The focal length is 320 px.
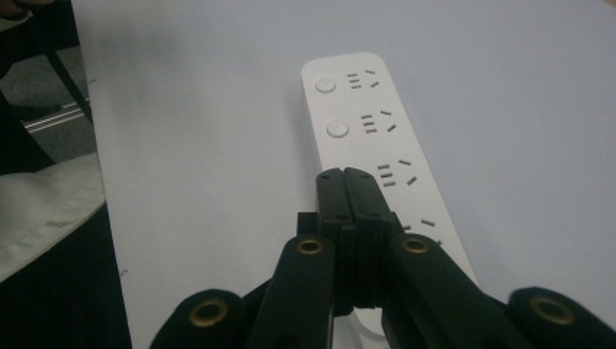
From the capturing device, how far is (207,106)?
275 millimetres

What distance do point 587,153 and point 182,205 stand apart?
1.010 feet

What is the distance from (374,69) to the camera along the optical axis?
0.246m

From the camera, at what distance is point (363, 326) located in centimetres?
15.7

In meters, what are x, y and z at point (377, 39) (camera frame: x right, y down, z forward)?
(0.069, -0.133, 0.312)

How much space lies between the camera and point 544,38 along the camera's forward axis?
307 millimetres

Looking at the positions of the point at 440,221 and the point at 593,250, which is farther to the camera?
the point at 593,250

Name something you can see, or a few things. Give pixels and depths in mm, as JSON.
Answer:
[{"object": "power strip", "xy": [363, 124], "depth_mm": 219}]

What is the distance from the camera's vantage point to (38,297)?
0.703 feet

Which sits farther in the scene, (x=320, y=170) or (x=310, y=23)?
(x=310, y=23)

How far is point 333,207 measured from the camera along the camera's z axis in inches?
3.16

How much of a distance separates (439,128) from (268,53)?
17.5cm

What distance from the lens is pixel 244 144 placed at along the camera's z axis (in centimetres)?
25.3

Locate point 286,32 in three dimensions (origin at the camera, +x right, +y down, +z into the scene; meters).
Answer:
(-0.021, -0.145, 0.323)

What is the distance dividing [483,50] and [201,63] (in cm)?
27.1

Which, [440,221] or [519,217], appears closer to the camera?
[440,221]

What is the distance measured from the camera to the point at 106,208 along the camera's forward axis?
0.807ft

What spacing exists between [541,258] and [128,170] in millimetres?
298
